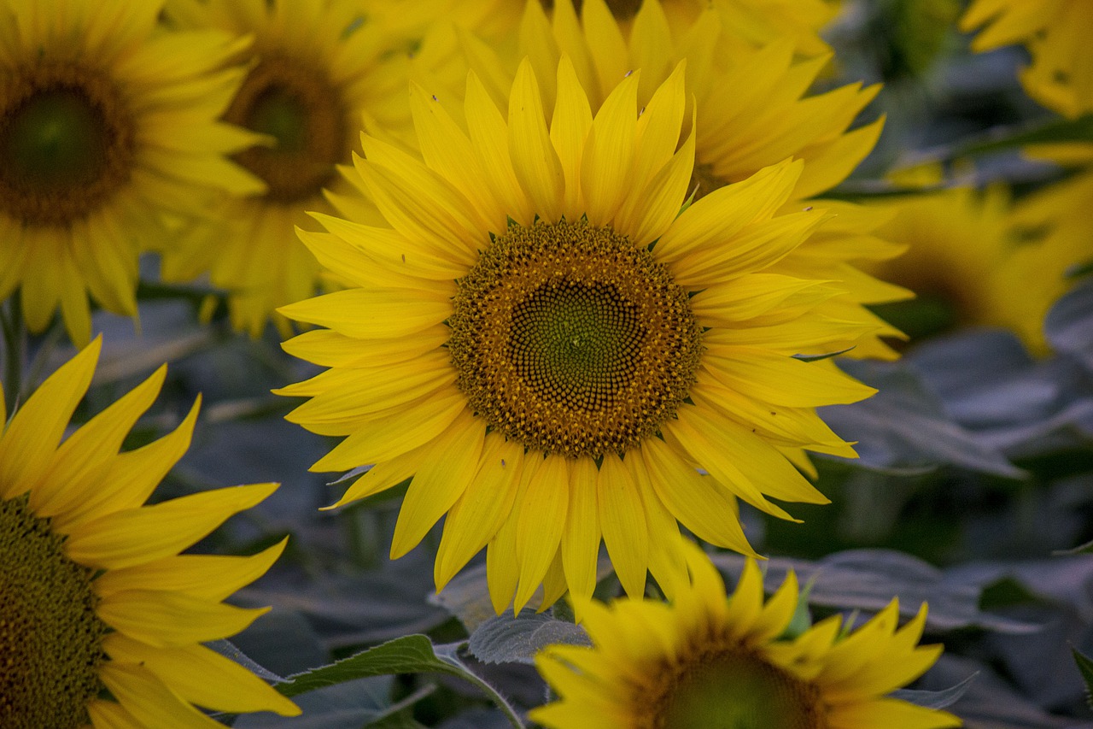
**What depth does the camera see the sunflower leaf located at x=394, y=663 at, in centimeters?**
It's roughly 57.8 centimeters from the lens.

**What depth does the camera see the yellow petal located at x=159, y=527 at, in centimeters?**
It's roughly 55.8 centimeters from the lens.

**What depth does the camera see point x=693, y=275 at, in centimeters?**
It's roughly 59.8 centimeters from the lens.

